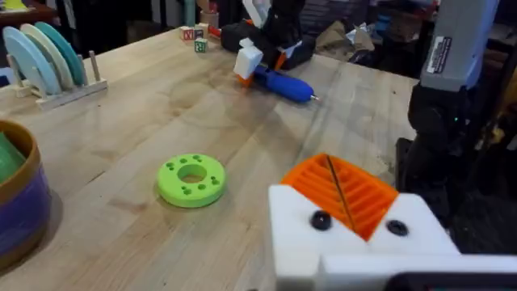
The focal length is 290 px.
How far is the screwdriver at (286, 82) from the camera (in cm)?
58.0
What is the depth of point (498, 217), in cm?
144.7
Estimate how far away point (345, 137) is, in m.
0.55
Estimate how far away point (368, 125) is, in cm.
59.6
